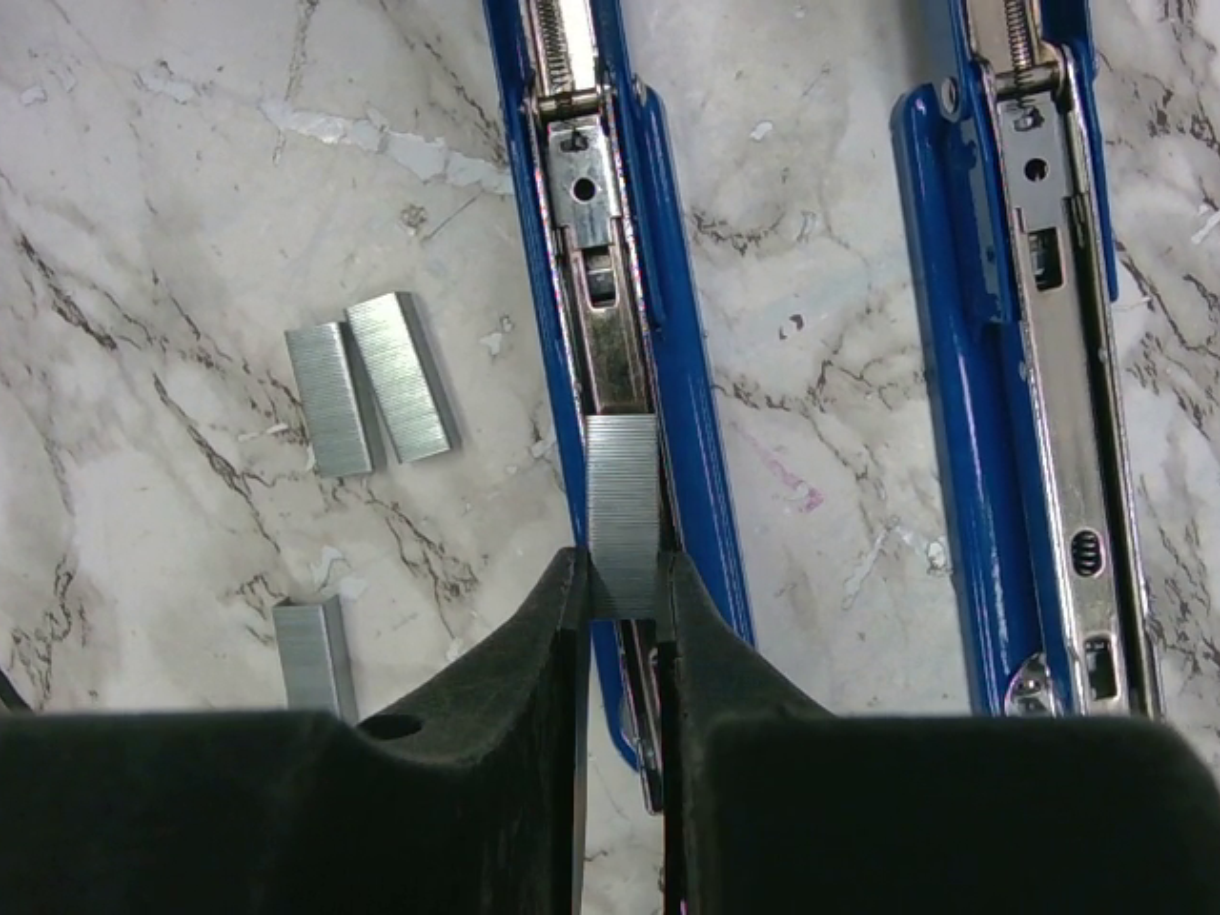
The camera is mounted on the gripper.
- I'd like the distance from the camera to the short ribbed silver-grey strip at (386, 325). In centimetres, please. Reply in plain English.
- The distance from the camera to the short ribbed silver-grey strip at (386, 325) is 17.3 cm.
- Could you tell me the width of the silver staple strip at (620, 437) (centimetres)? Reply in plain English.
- A gripper closing on the silver staple strip at (620, 437) needs an opening of about 1.2 cm.
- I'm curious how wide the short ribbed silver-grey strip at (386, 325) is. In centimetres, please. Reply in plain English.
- In reality, the short ribbed silver-grey strip at (386, 325) is 1.4 cm wide.
